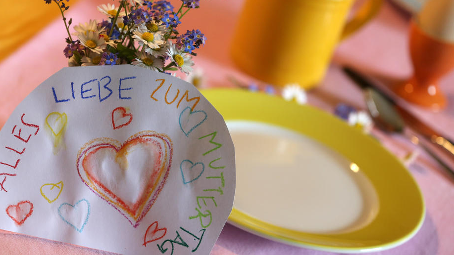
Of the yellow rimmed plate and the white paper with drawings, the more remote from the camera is the yellow rimmed plate.
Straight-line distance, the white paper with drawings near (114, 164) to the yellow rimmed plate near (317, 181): one hundred fifty millimetres.
